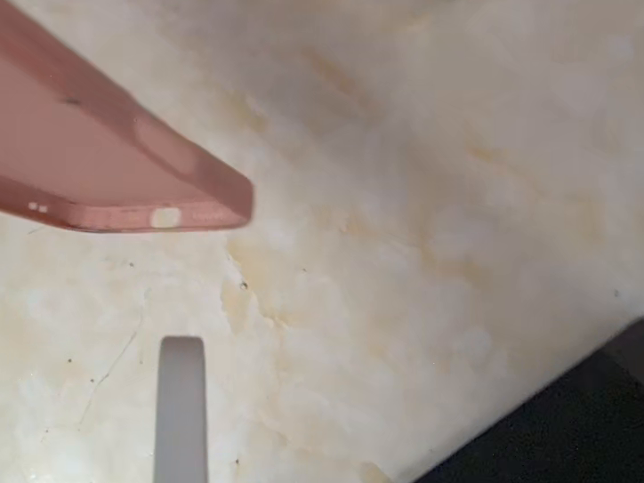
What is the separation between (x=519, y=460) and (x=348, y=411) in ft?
0.231

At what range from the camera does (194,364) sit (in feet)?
0.321

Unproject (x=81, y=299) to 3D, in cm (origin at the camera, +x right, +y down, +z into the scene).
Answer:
(-13.8, 3.1, 31.7)

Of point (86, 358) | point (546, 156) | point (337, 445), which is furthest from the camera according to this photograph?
point (546, 156)

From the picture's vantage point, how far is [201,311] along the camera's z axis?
1.015ft

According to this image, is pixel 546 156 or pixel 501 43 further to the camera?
pixel 501 43

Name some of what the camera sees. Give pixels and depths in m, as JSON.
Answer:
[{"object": "phone", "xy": [178, 441], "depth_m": 0.087}]

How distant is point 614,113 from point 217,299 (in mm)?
212

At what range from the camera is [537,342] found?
29.4cm

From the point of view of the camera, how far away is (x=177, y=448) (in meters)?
0.087

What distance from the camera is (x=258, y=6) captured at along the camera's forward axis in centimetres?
37.7

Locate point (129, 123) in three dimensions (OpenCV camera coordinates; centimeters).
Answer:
(-4.0, -2.3, 11.6)

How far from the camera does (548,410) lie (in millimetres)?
278

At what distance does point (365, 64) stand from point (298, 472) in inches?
8.26

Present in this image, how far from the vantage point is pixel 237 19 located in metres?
0.375

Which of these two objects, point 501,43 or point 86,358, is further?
point 501,43

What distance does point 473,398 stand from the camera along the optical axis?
28.7 centimetres

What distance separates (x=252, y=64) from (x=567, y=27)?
0.551 feet
